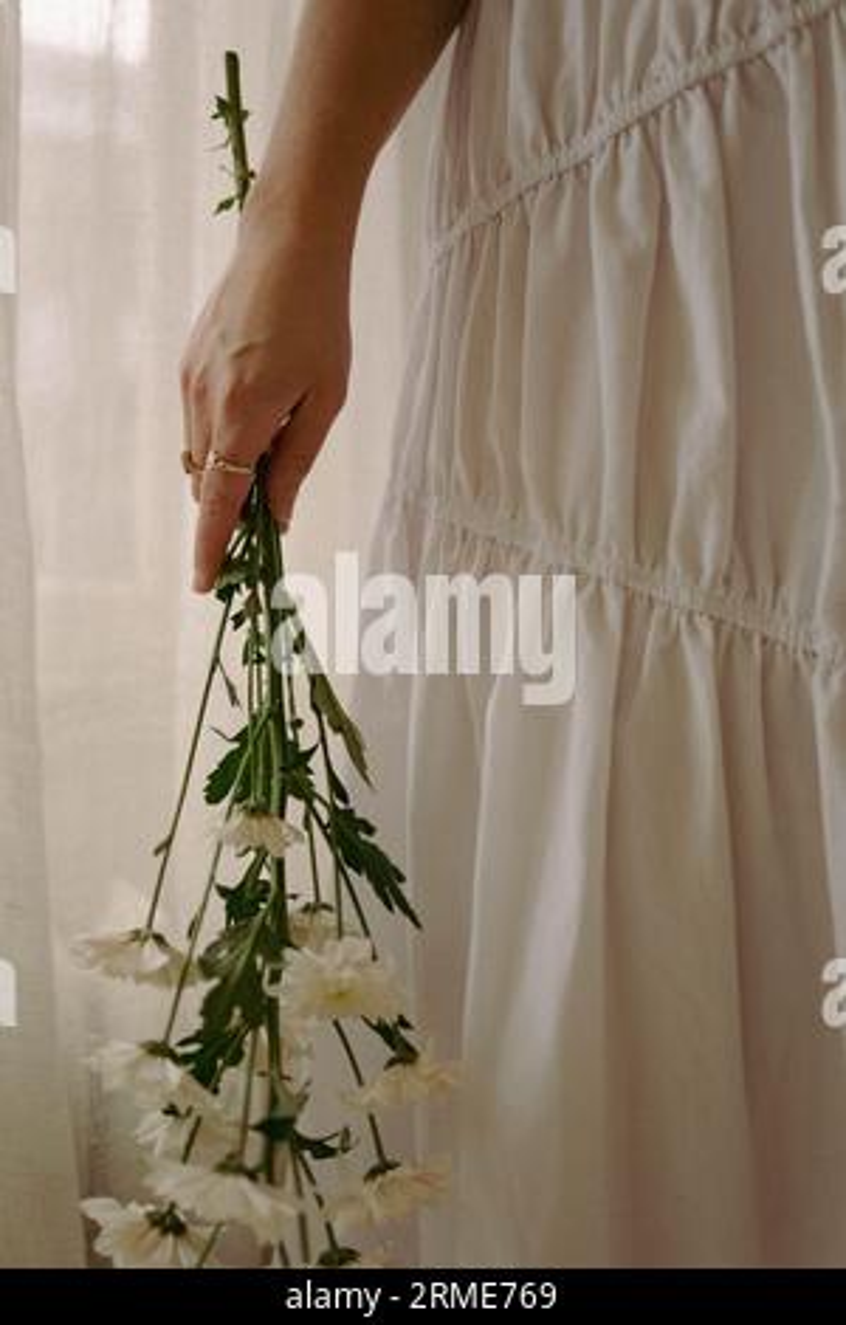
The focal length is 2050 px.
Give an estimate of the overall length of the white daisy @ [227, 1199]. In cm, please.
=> 6.3
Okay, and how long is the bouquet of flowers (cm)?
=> 57.7
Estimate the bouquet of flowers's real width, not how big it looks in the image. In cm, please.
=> 15.0
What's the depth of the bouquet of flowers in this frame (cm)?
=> 97.0
